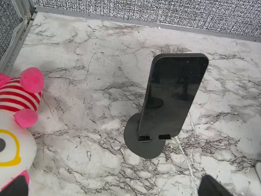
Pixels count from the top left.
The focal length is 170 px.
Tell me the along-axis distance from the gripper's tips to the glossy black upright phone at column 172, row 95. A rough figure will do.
~148 millimeters
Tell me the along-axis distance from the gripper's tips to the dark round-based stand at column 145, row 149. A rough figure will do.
~187 millimeters
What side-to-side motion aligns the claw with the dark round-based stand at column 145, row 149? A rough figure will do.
67 millimeters to the right
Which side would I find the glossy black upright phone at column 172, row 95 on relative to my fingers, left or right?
right
